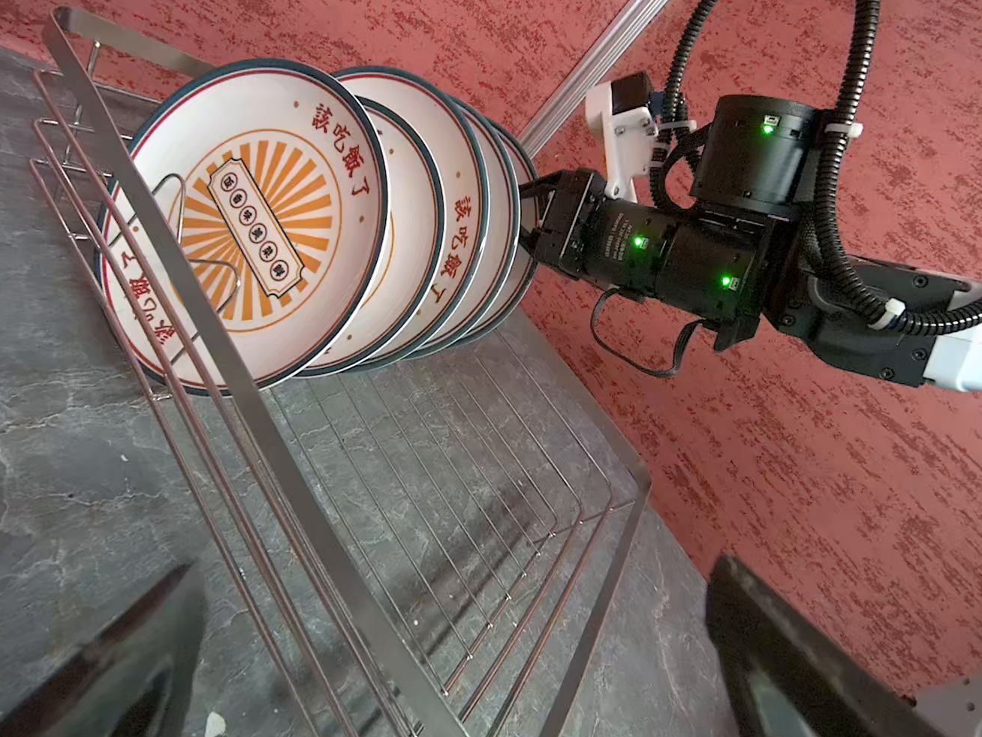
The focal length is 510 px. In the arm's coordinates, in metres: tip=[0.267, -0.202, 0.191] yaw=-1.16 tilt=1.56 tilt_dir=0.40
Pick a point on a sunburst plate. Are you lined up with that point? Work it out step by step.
Sunburst plate: pixel (248, 218)
Going straight down, the gripper lands: below the image
Error right in the image ≈ -0.084 m
Error up in the image ≈ 0.218 m
Image right, in the arm's axes = (cos(yaw), sin(yaw)) = (cos(-1.16), sin(-1.16)) = (0.399, -0.917)
Image up, in the arm's axes = (-sin(yaw), cos(yaw)) = (0.917, 0.399)
Move = error right × image right + error up × image up = -0.084 × (0.399, -0.917) + 0.218 × (0.917, 0.399) = (0.166, 0.164) m
New position = tip + move = (0.267, -0.202) + (0.166, 0.164) = (0.433, -0.038) m
Length of the move = √(0.166² + 0.164²) = 0.233 m
Lined up (within 0.02 m)? 0.233 ≥ 0.02, so no
